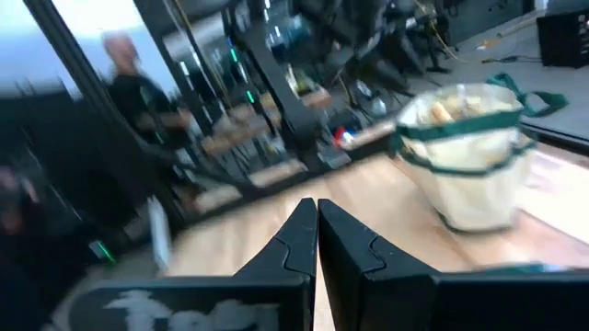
The depth at point (417, 264) is 62 mm.
Comparing how far point (482, 64) and point (549, 188) are from the camera, the nearer is point (549, 188).
As the crow flies, point (520, 37) to point (417, 264) is 5172 mm.
Looking through the camera, point (326, 249) is about 90 mm away.
